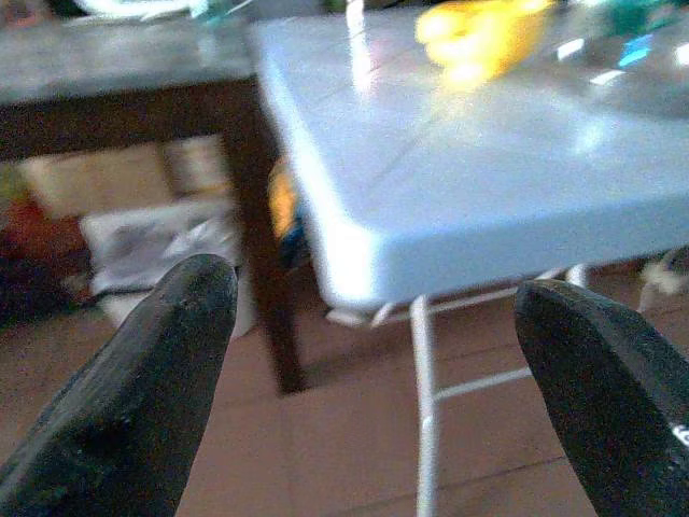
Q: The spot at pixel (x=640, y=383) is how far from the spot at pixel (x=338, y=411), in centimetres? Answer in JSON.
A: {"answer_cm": 92.2}
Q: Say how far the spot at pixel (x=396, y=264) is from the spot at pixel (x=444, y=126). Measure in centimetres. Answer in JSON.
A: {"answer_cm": 14.5}
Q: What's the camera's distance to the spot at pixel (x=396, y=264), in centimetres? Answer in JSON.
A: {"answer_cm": 20.8}
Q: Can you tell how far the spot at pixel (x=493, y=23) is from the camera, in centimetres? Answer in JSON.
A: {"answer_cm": 37.1}
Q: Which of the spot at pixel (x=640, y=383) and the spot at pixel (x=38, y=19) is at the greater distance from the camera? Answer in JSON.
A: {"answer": "spot at pixel (x=38, y=19)"}
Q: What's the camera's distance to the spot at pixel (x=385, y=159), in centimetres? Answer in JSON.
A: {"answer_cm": 26.3}
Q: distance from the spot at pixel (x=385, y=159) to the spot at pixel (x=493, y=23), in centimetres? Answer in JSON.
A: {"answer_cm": 20.5}
